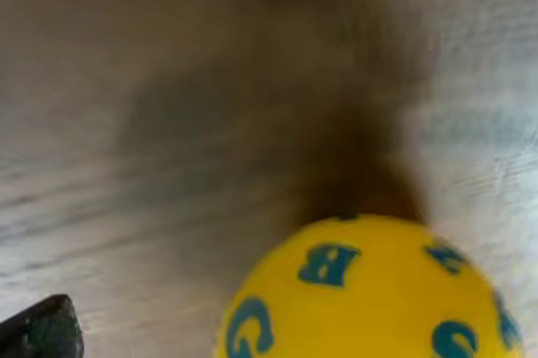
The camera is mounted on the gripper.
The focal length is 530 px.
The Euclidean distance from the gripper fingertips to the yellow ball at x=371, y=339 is 9mm.
